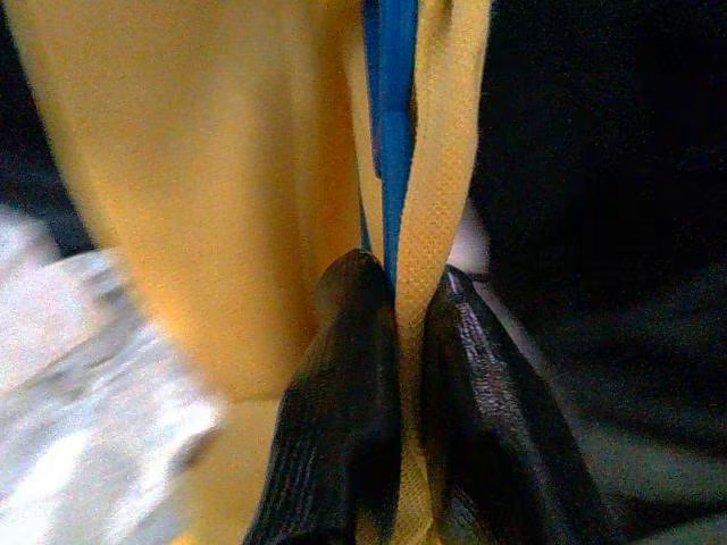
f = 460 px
Does the spot at pixel column 423, row 385 fall at a range of less than 1.9 inches from the camera?
(A) No (B) Yes
A
Which is farther away in this picture, the spot at pixel column 433, row 242 or the spot at pixel column 156, row 429?
(A) the spot at pixel column 156, row 429 (B) the spot at pixel column 433, row 242
A
i need the depth for the spot at pixel column 403, row 162
(A) 4.5 inches (B) 2.7 inches
B
The spot at pixel column 173, row 387 — depth?
(A) 17.7 inches (B) 6.0 inches (C) 10.3 inches (D) 30.4 inches
D
How far is the spot at pixel column 173, row 387 to the spot at pixel column 34, row 461?
(A) 8.5 inches (B) 14.8 inches
A
The spot at pixel column 130, row 481 is how far from the camera?
(A) 5.9 inches (B) 12.7 inches (C) 58.0 inches (D) 27.1 inches
D
How far into the scene is the spot at pixel column 34, row 461, counting from the camera?
(A) 17.7 inches (B) 11.4 inches (C) 27.4 inches
C
